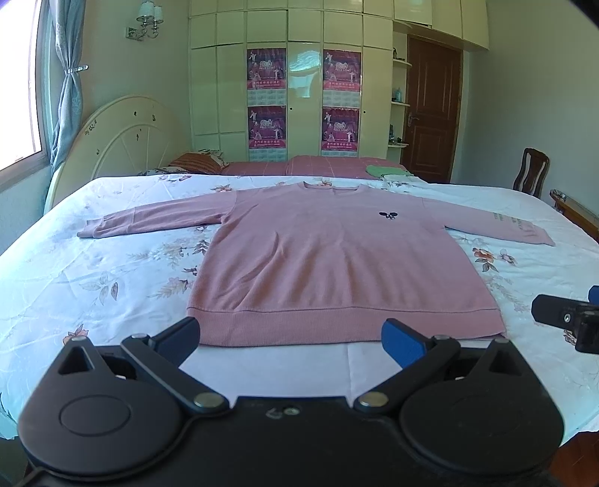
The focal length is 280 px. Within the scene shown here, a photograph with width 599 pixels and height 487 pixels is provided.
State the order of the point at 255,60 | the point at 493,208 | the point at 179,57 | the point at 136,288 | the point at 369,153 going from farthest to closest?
the point at 369,153
the point at 255,60
the point at 179,57
the point at 493,208
the point at 136,288

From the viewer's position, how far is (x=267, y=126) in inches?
101.89

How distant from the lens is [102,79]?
3.407ft

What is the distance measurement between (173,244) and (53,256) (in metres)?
0.289

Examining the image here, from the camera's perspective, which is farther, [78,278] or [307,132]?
[307,132]

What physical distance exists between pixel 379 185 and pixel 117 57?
1.679m

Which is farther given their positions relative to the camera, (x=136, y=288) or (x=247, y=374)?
(x=136, y=288)

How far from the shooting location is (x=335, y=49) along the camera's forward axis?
7.131 feet

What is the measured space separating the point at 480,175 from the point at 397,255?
327.3 cm

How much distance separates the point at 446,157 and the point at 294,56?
92.32 inches

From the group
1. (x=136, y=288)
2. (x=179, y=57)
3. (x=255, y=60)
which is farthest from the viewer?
(x=255, y=60)

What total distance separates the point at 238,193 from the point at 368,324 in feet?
1.732

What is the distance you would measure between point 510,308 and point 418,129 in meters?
3.356

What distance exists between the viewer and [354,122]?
2.589 meters

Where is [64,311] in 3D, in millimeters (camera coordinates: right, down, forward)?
(-357, 88, 320)

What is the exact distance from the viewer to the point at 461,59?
2.439m

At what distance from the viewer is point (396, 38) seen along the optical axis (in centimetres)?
235.6

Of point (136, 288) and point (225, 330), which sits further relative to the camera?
point (136, 288)

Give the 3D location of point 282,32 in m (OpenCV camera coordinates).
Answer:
(-0.100, -2.156, 2.060)

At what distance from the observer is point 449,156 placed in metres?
3.165

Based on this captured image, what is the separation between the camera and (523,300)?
1.163 ft

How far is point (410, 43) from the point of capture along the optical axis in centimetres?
239.1

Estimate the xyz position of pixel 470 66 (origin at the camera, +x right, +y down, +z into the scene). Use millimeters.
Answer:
(2271, -2422, 2423)
